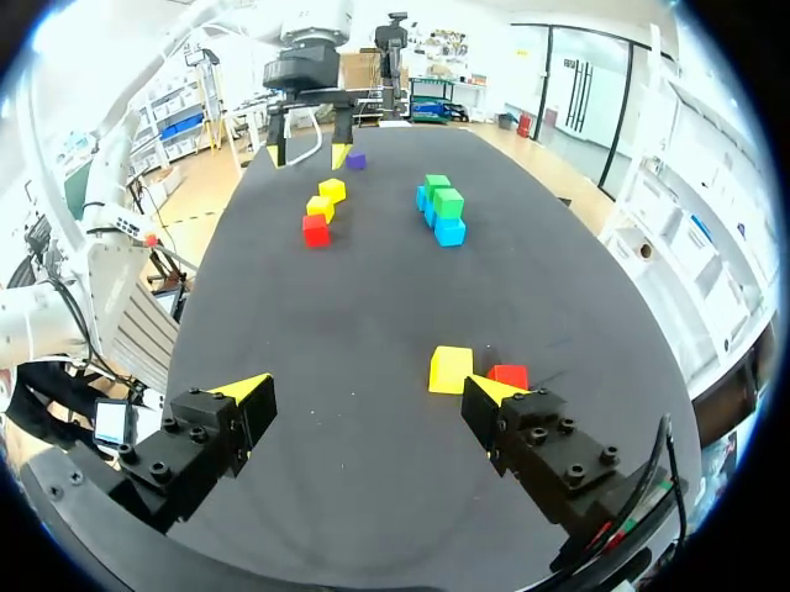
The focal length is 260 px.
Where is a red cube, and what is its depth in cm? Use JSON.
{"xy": [314, 225], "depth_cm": 31.3}
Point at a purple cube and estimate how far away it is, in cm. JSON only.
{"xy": [354, 160], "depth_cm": 47.5}
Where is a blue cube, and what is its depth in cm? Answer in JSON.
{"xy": [451, 231], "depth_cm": 31.3}
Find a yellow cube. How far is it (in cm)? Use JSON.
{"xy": [451, 363], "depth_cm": 19.3}
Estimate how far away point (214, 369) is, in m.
0.21
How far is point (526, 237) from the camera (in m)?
0.35
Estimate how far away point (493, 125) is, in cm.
374.2
